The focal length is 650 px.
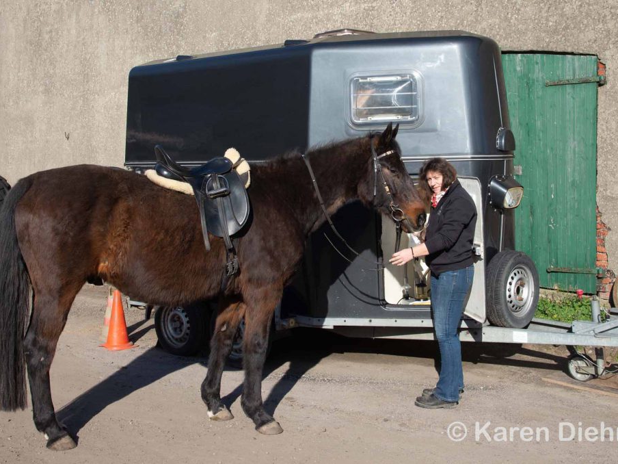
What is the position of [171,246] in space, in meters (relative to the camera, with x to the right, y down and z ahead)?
(-0.99, 0.10, 4.71)

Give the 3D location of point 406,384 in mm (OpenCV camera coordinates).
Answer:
(909, 1419, 6096)

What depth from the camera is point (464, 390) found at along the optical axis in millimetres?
5869

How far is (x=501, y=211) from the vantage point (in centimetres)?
624

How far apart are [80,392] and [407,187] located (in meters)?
3.39

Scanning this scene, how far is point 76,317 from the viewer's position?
29.6 feet

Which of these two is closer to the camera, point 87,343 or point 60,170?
point 60,170

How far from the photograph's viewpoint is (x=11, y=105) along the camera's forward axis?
16.2 meters

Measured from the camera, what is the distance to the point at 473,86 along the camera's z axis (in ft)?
19.3

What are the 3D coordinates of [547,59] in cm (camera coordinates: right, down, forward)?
(307, -222, 839)

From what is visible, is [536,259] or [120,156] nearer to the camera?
[536,259]

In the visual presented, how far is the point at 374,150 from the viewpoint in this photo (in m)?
5.27

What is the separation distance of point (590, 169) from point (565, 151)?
39cm

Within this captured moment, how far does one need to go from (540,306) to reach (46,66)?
12.5 metres

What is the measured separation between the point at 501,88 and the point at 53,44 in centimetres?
1205

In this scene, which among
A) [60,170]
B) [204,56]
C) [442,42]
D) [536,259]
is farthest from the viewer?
[536,259]

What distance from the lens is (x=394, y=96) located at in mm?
6039

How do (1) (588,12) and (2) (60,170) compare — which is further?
(1) (588,12)

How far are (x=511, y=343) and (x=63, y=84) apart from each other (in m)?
11.8

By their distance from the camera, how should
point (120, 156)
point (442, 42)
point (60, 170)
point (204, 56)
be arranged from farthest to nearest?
point (120, 156)
point (204, 56)
point (442, 42)
point (60, 170)

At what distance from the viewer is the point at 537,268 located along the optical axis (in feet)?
28.3

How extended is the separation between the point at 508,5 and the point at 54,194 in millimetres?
6476

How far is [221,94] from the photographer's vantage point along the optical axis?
22.4 feet
